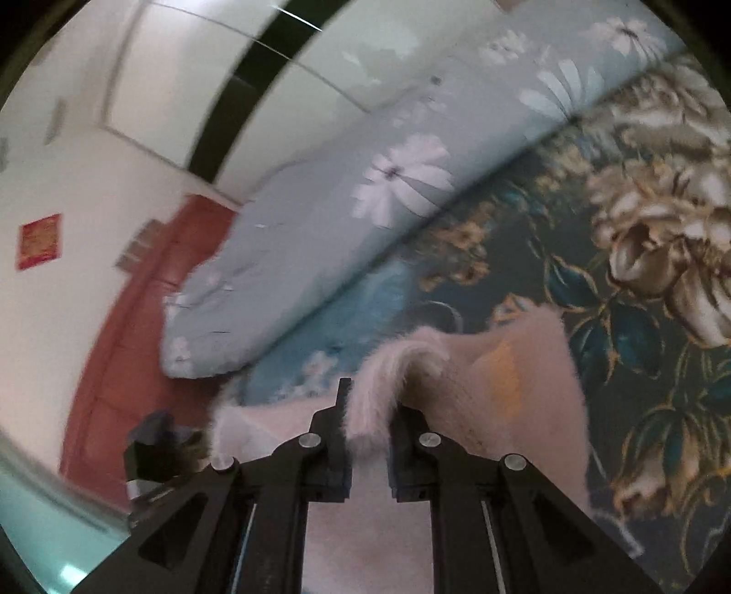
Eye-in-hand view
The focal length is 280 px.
* **deeper of the red headboard located at 137,328 and the point at 179,108:** point at 179,108
* **extra camera distance the point at 313,222 compared to the point at 336,485 (m):** 0.587
* **the point at 250,215 depth value (m):** 1.162
* **the point at 479,206 z-depth (m):** 0.304
* **range to the point at 306,386 (m):** 0.449
* **distance camera to the point at 181,105 (m):** 1.157
